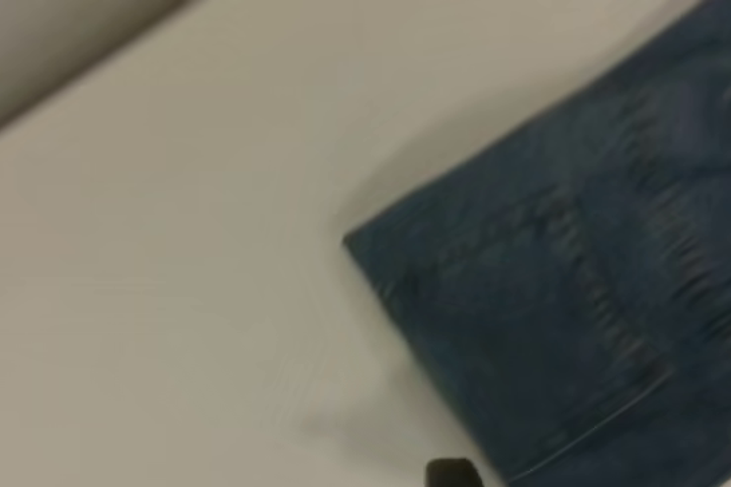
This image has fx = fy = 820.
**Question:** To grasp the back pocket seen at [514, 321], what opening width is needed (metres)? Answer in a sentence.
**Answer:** The real width of the back pocket seen at [514, 321] is roughly 0.094 metres.

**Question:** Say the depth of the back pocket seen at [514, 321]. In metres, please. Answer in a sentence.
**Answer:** In this image, the depth of the back pocket seen at [514, 321] is roughly 0.396 metres.

